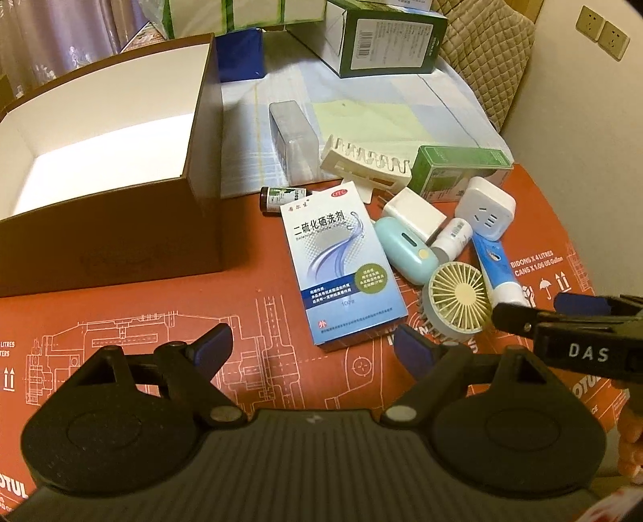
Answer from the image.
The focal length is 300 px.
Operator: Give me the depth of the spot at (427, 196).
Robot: 29.5 centimetres
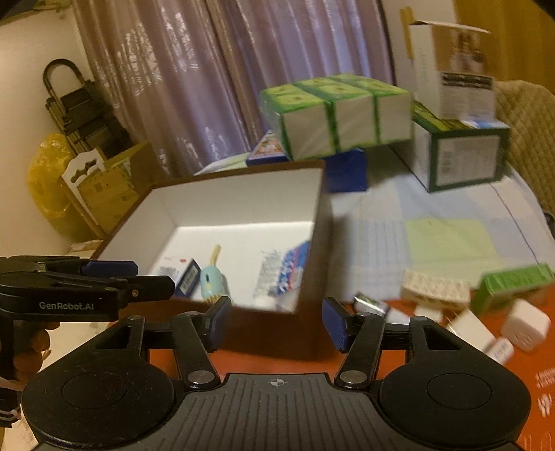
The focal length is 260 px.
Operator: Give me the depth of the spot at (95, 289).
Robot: 12.4 centimetres
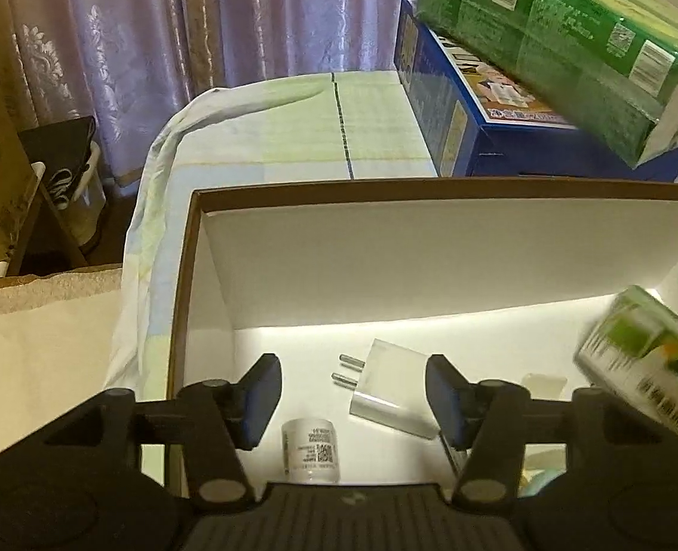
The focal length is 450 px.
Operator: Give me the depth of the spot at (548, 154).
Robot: 29.7 centimetres
